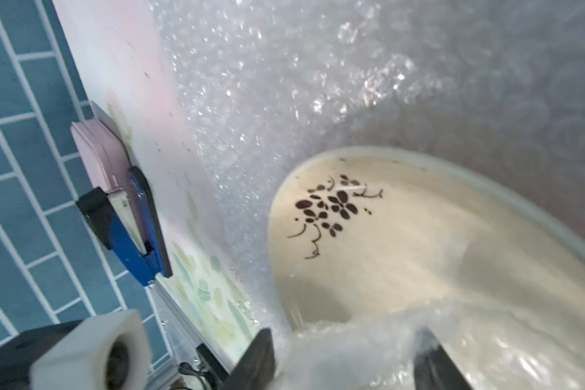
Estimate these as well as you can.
* **fingertip line-up move for the bubble wrap seen at (320, 21):** 0.5 cm to the left, then 8.0 cm up
* **gripper advance to level with the bubble wrap seen at (320, 21):** 5.3 cm
